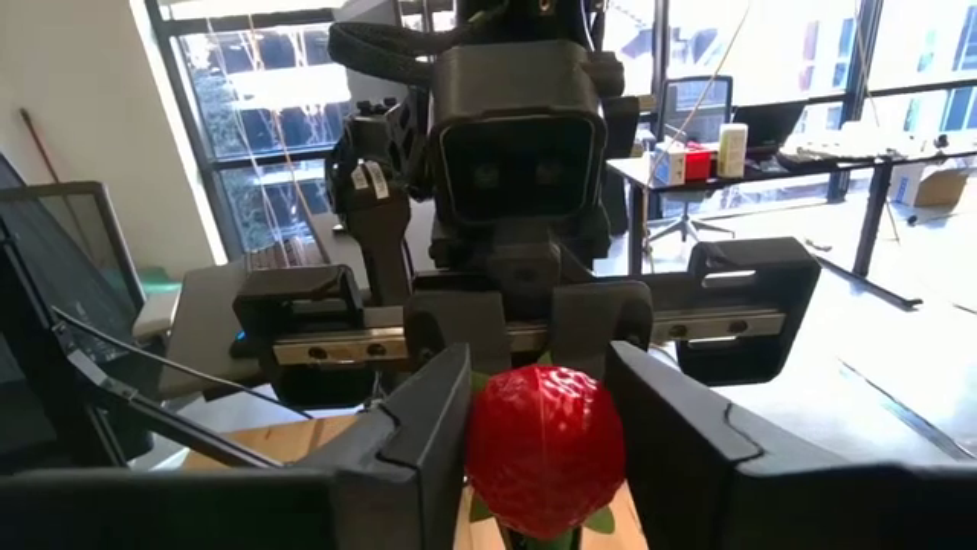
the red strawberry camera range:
3.3 inches
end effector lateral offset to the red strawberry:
0.1 inches to the left
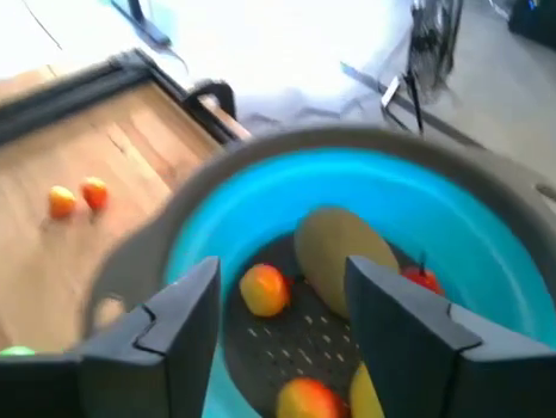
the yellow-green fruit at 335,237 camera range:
8.6 inches
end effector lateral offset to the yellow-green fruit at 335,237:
1.4 inches to the right
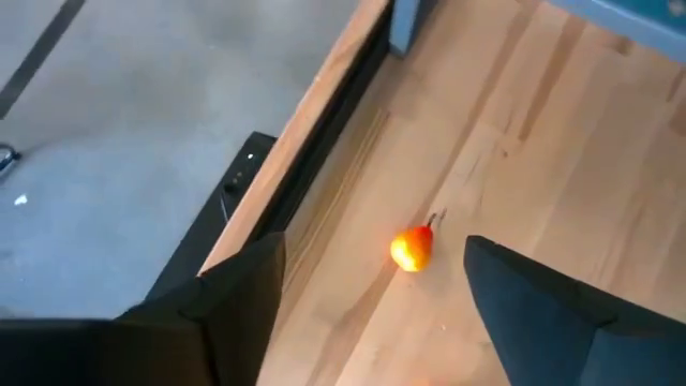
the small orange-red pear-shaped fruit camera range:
10.1 inches
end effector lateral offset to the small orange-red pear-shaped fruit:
1.5 inches to the right
